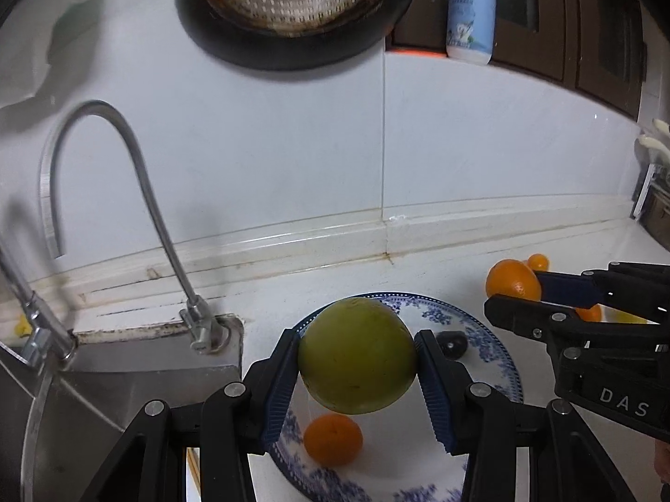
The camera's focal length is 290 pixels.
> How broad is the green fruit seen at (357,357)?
~4.4 centimeters
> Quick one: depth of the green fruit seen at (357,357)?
~9.1 centimeters
